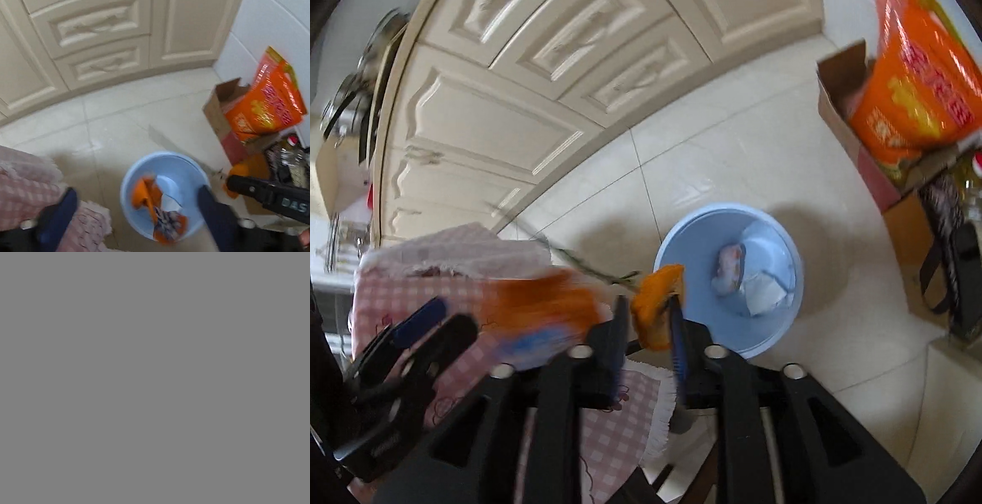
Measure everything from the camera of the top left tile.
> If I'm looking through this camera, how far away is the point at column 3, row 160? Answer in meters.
0.165 m
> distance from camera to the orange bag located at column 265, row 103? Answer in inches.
22.3 in
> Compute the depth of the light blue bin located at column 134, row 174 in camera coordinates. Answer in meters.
0.477 m
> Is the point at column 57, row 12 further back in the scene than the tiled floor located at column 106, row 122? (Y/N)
N
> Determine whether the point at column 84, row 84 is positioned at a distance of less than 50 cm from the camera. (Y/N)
N
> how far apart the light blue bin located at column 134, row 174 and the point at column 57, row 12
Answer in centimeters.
57.2 cm
